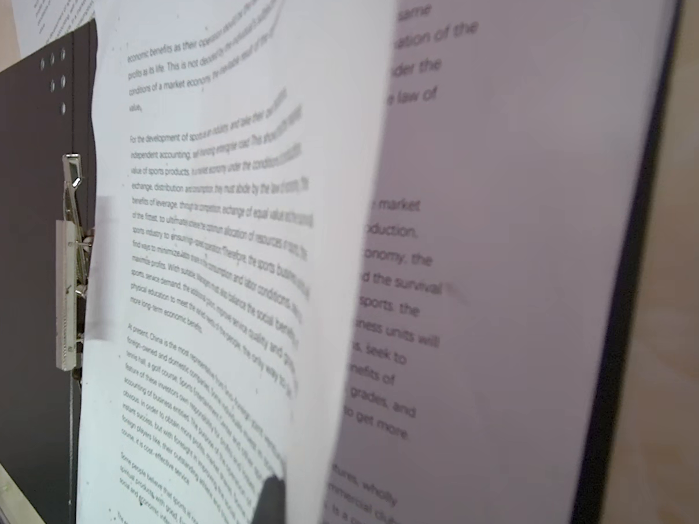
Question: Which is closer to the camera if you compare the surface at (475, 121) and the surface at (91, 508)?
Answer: The surface at (475, 121)

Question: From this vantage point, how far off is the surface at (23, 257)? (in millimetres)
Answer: ~246 millimeters

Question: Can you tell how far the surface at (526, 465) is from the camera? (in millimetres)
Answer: ~95 millimeters

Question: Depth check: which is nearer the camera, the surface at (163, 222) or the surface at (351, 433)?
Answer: The surface at (351, 433)

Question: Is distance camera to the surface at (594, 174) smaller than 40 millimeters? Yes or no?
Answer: No

